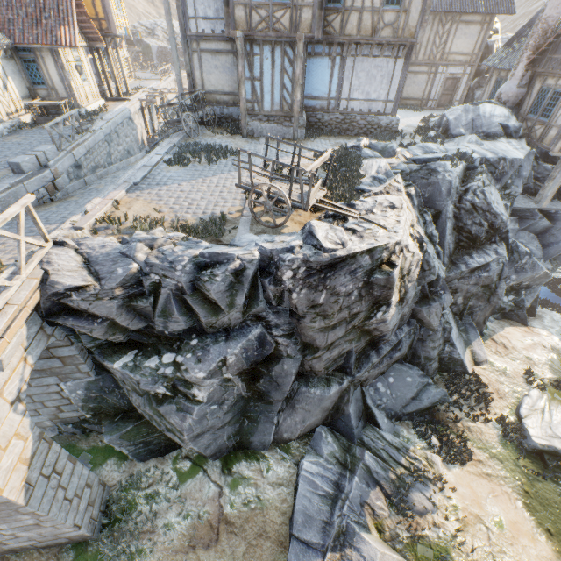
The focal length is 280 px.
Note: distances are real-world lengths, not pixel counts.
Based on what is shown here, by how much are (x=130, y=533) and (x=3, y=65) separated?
21.5m

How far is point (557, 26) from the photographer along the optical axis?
15.9m

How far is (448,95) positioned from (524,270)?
55.0ft

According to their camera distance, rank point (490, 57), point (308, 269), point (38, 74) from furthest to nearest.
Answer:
1. point (490, 57)
2. point (38, 74)
3. point (308, 269)

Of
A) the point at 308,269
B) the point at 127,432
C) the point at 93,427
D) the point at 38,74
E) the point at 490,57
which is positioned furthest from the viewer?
the point at 490,57

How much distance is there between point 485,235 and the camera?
12812 mm

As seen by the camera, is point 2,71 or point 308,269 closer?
point 308,269

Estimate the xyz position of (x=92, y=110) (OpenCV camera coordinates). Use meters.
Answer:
(-12.11, -10.92, 18.06)

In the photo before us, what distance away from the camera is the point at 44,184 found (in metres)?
10.1

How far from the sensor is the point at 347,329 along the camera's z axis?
7.54 m

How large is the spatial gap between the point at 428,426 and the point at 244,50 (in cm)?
1754

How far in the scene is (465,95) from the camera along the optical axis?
2278 centimetres

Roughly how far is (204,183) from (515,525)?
14.9m

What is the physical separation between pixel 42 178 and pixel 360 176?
11358 mm

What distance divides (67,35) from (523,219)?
27744 mm

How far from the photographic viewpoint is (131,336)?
7.22 metres

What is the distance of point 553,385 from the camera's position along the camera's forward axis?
42.4 feet

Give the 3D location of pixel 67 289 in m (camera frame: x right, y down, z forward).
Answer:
(-4.25, 0.18, 5.58)

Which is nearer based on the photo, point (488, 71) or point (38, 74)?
point (38, 74)

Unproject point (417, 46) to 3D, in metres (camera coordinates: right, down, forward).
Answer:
(10.18, -17.33, 20.81)

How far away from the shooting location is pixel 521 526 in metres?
8.81

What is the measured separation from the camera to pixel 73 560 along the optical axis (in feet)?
22.6

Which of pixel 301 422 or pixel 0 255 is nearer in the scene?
pixel 0 255
